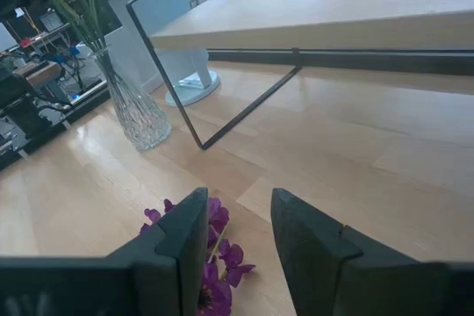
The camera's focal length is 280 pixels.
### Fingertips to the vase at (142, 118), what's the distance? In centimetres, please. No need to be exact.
33

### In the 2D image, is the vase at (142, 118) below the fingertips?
no

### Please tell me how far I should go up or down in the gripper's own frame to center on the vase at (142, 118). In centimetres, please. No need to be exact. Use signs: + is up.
-4

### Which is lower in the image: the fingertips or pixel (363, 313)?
pixel (363, 313)

